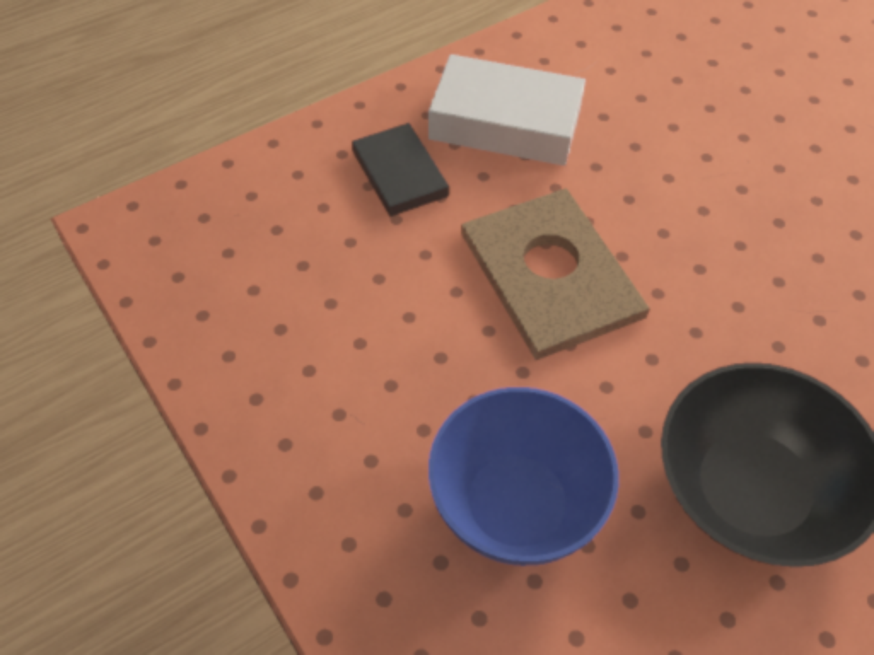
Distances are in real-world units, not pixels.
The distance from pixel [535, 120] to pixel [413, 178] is 8.4 cm.
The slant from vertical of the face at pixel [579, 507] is 38°.
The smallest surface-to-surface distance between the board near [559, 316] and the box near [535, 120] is 2.6 cm.
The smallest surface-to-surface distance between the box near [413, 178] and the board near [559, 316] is 2.9 cm.
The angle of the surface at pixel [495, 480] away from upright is 90°.
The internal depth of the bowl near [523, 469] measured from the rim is 3.5 cm.
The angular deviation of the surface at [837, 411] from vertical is 25°.
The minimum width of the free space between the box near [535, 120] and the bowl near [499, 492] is 18.9 cm.
